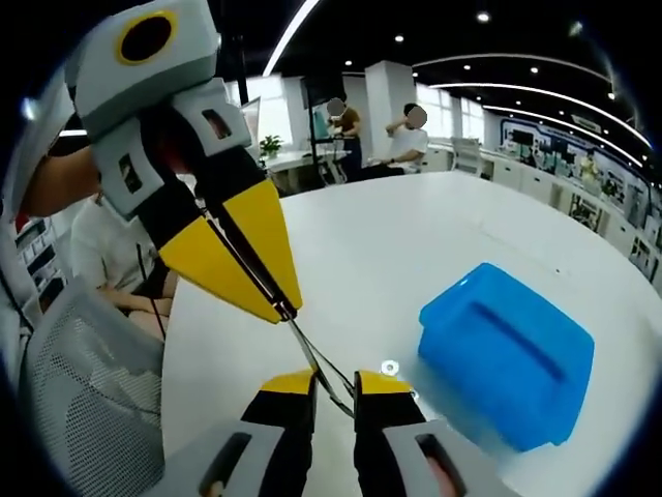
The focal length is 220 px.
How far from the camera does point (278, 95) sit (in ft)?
10.184

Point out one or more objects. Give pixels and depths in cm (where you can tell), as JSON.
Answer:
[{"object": "blue container", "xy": [508, 353], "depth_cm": 15.6}, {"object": "thin metal tweezers", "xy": [310, 357]}]

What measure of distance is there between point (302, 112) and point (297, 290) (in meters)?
4.436

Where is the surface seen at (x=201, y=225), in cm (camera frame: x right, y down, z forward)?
(-4.4, -1.2, 6.1)

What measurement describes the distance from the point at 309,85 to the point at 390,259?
1.881 metres

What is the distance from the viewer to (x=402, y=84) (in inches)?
105.80

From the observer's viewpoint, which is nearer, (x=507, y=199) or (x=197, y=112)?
(x=197, y=112)

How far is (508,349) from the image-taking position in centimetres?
15.9

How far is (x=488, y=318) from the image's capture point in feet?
0.646

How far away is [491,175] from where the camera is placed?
6.501 feet

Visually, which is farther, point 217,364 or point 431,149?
point 431,149

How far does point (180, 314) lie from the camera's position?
0.841 ft

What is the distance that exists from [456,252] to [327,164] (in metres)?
1.955

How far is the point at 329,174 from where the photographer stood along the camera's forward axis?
2.108 metres

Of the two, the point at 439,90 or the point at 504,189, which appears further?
the point at 439,90

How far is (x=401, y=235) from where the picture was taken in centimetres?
38.4

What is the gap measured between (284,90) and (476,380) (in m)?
4.563

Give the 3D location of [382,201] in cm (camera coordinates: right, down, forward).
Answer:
(12.5, -15.7, 54.7)
